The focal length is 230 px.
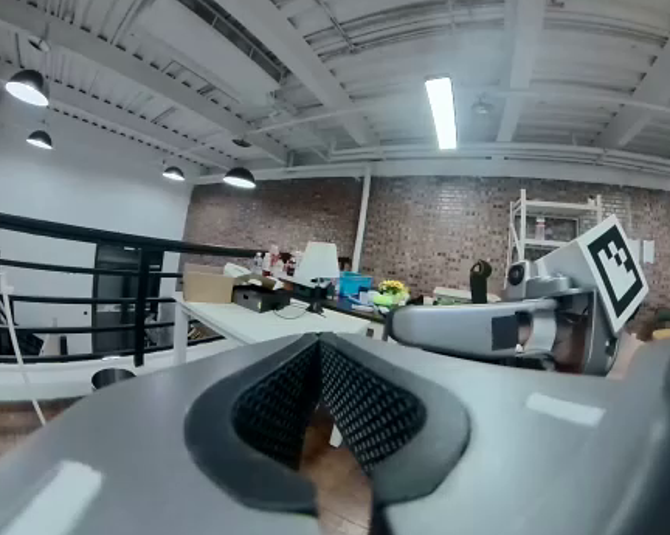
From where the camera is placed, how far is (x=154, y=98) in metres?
2.487

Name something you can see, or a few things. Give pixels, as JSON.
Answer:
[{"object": "trash can", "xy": [107, 376]}]

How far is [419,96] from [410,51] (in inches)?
21.75

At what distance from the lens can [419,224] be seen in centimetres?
343.7

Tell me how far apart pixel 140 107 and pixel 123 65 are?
5.501 feet

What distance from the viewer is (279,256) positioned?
202.9cm

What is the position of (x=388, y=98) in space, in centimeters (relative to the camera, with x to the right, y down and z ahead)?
(71.6, -206.2, 241.2)

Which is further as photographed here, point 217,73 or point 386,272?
point 386,272

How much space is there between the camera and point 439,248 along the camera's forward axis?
331.9 cm

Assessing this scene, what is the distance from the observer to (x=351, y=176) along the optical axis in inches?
153.54

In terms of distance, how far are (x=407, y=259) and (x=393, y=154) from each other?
5.322ft

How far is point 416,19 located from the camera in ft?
4.022

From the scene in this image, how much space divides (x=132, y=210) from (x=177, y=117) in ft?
10.458

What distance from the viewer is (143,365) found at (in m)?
1.317

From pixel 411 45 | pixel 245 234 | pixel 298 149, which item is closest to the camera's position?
pixel 411 45

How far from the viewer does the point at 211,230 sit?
18.861 ft

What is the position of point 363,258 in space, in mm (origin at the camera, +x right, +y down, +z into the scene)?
(471, -147, 3851)

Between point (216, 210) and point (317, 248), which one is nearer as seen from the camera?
point (317, 248)
